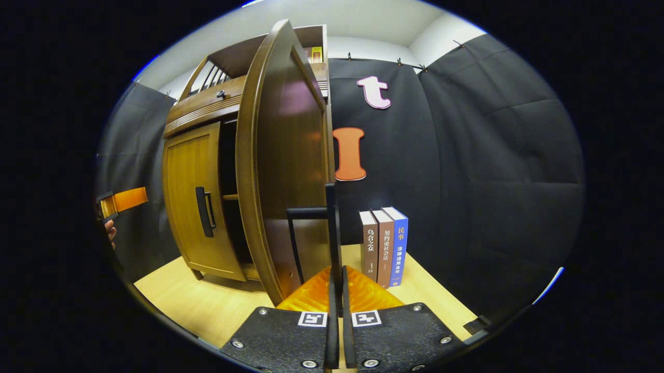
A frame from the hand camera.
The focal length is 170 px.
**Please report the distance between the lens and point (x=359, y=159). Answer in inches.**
33.9

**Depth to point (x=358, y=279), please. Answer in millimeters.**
106

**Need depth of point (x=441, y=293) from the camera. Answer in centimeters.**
33.2

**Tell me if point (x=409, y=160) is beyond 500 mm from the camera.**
Yes.

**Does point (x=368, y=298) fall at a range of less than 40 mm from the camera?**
No.

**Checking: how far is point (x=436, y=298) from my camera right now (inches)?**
12.5

